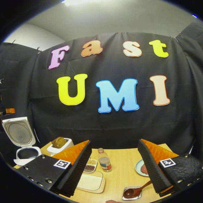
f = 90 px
Seen from the camera, pixel (162,158) lies at a depth of 6.5 centimetres.
From the camera's viewpoint, the closer of the light green plate at pixel (138,166) and the white holder at pixel (54,149) is the light green plate.
Pixel (42,135) appears at a camera distance of 83.0 centimetres.
Of the small bottle at pixel (104,160) and pixel (53,133), the one nearer the lens is the small bottle at pixel (104,160).
From the lens, pixel (85,50) is about 82.9 centimetres away.
